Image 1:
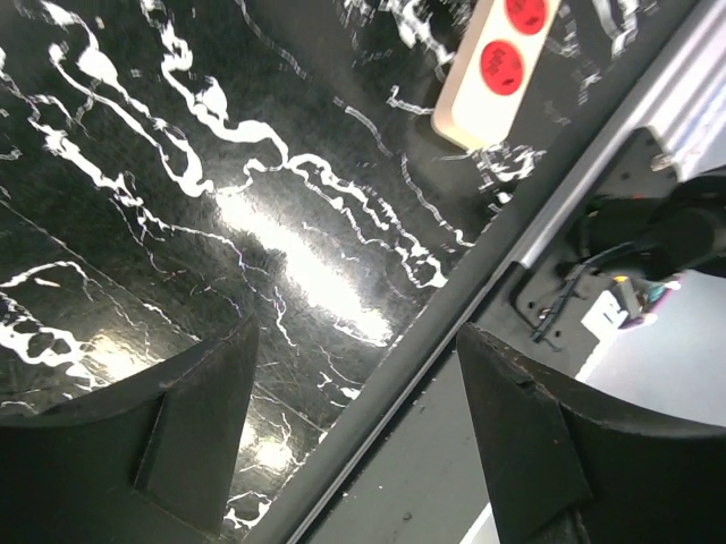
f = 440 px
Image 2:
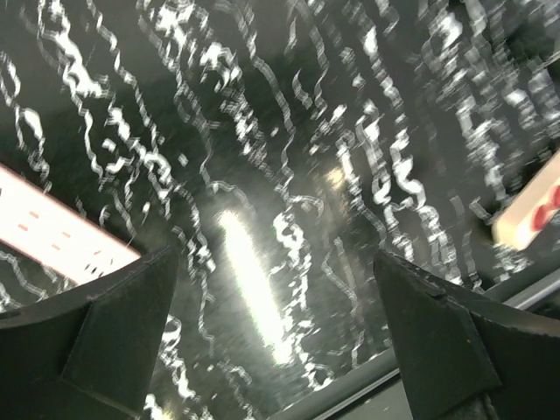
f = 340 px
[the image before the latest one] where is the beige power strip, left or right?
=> right
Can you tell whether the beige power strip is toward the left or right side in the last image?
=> left
